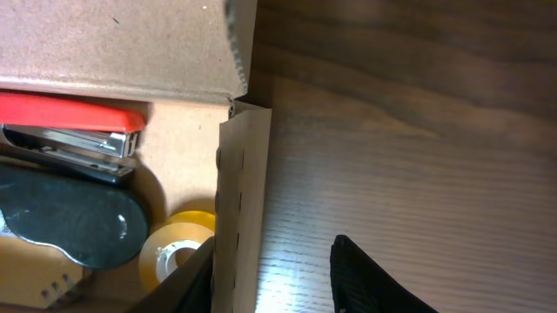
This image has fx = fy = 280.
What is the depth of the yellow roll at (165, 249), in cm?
15.9
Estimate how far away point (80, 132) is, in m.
0.144
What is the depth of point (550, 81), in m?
0.150
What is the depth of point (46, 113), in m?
0.137
